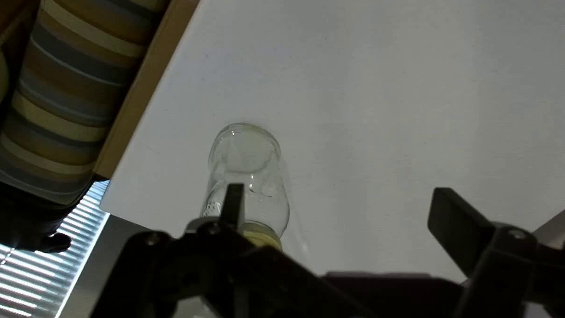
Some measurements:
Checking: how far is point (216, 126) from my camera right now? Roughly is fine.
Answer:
0.42 m.
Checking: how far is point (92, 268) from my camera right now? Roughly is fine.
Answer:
0.81 m.
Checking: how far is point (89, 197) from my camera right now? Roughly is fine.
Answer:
1.01 m.
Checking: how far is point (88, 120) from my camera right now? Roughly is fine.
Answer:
0.45 m.
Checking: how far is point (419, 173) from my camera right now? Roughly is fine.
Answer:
0.48 m.
